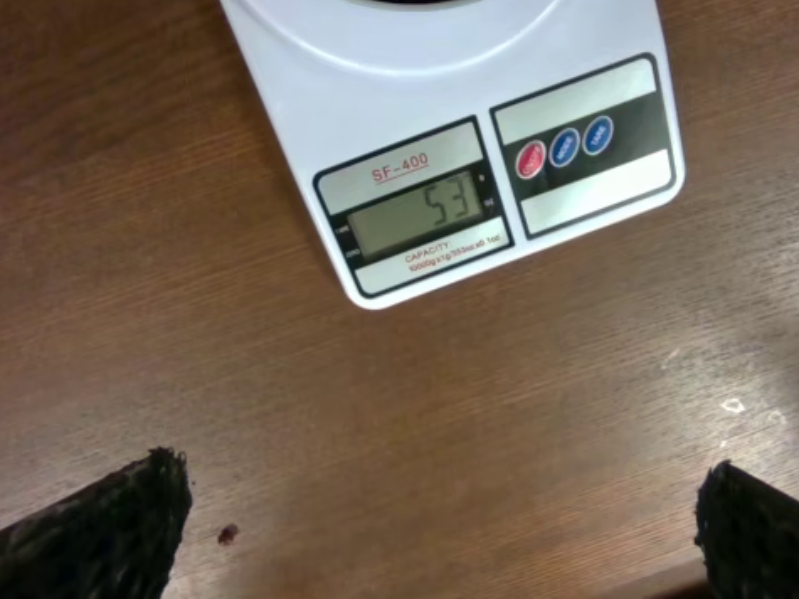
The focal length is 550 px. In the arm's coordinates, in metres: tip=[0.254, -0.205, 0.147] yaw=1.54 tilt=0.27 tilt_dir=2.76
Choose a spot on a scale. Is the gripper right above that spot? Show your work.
Scale: pixel (473, 111)
Going straight down, the gripper lands at: (420, 300)
Gap right in the image ≈ 0.020 m
Gap up in the image ≈ 0.079 m
Image right, in the arm's axes = (cos(yaw), sin(yaw)) = (cos(1.54), sin(1.54)) = (0.031, 1.000)
Image up, in the arm's axes = (-sin(yaw), cos(yaw)) = (-1.000, 0.031)
Move = gap right · image right + gap up · image up = 0.020 · (0.031, 1.000) + 0.079 · (-1.000, 0.031) = (-0.078, 0.022) m
Target = tip + move = (0.254, -0.205) + (-0.078, 0.022) = (0.176, -0.183) m
Distance to move = √((-0.078)² + 0.022²) = 0.081 m
Lined up (within 0.02 m)? 0.081 ≥ 0.02, so no
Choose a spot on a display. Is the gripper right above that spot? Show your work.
Display: pixel (436, 206)
Going straight down, the gripper lands at: (420, 300)
Gap right in the image ≈ 0.006 m
Gap up in the image ≈ 0.043 m
Image right, in the arm's axes = (cos(yaw), sin(yaw)) = (cos(1.54), sin(1.54)) = (0.031, 1.000)
Image up, in the arm's axes = (-sin(yaw), cos(yaw)) = (-1.000, 0.031)
Move = gap right · image right + gap up · image up = 0.006 · (0.031, 1.000) + 0.043 · (-1.000, 0.031) = (-0.043, 0.007) m
Target = tip + move = (0.254, -0.205) + (-0.043, 0.007) = (0.211, -0.198) m
Distance to move = √((-0.043)² + 0.007²) = 0.044 m
Lined up (within 0.02 m)? 0.044 ≥ 0.02, so no
